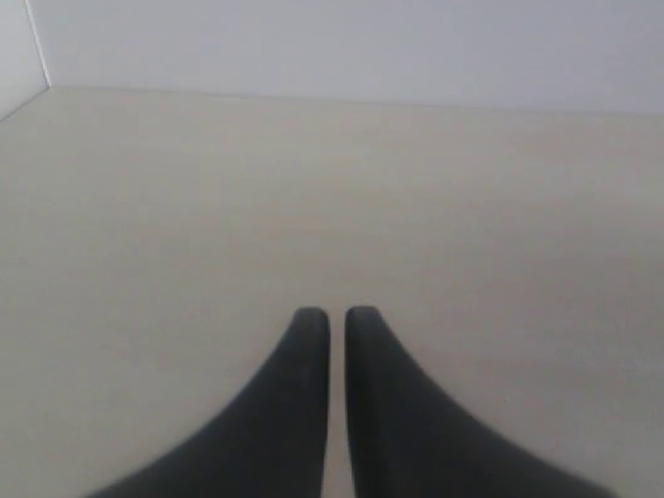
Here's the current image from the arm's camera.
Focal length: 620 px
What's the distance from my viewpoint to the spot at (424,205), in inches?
20.3 in
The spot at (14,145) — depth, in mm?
598 mm
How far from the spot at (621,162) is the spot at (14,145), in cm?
57.3 cm
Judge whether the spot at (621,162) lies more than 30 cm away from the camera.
yes
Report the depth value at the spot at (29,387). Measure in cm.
35.6 cm
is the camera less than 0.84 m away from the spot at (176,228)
yes
